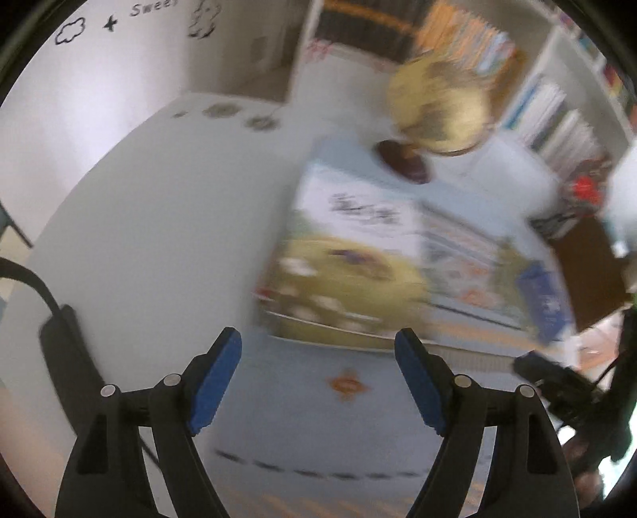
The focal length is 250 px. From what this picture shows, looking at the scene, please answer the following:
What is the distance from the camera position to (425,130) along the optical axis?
1.085 feet

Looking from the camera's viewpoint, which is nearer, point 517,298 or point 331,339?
point 331,339

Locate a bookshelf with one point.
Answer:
[557,116]

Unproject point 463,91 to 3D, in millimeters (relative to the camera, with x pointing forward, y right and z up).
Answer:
(254, 227, 268)

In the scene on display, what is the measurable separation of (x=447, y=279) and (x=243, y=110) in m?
0.540

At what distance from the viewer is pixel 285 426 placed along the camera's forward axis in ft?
0.653

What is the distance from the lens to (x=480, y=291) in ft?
1.141

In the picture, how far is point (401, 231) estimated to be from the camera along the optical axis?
0.301m

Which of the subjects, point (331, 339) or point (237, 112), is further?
point (237, 112)

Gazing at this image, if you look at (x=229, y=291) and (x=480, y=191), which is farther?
(x=480, y=191)

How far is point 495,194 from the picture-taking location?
1.834 ft

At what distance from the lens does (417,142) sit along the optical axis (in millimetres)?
387

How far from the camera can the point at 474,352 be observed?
0.286 m

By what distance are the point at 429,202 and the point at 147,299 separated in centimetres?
48.3

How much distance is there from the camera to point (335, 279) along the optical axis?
9.38 inches

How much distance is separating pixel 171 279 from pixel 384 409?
278 mm

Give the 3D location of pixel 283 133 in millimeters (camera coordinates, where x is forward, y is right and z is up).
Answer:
(434, -64, 261)

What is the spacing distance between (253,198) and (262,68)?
10.752 feet
